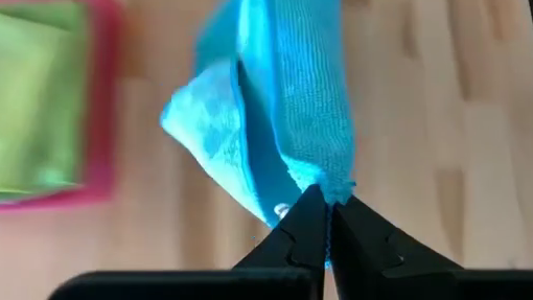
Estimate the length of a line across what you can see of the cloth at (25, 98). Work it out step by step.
Real size ≈ 18.6 cm
Opposite edges: (25, 3), (25, 197)
Size in the image = 197 − 3 = 194 px
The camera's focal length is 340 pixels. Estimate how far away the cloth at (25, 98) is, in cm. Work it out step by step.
Distance from the camera = focal length × real size ÷ size in the image = 340 × 18.6 ÷ 194 = 32.6 cm
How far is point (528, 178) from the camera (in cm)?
35.0
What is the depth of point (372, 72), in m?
0.377
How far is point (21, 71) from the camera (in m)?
0.298
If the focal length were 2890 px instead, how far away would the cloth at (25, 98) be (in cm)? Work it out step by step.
Distance from the camera = focal length × real size ÷ size in the image = 2890 × 18.6 ÷ 194 = 277.1 cm
